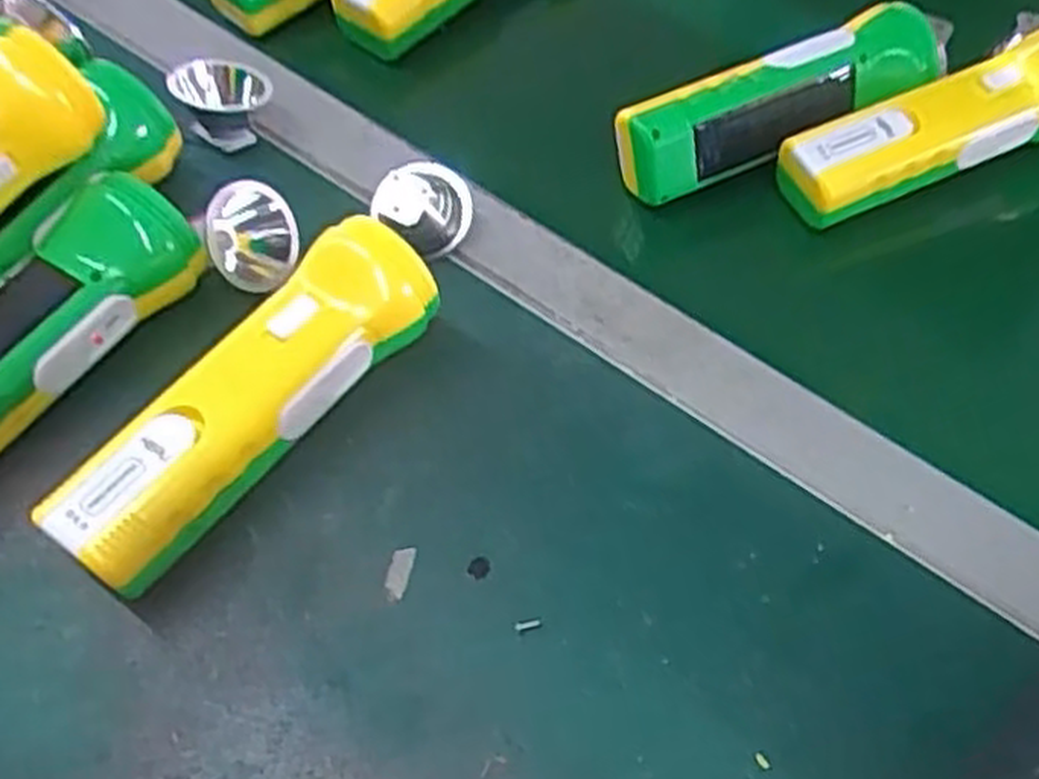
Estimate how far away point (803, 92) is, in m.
0.46
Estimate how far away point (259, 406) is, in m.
0.35
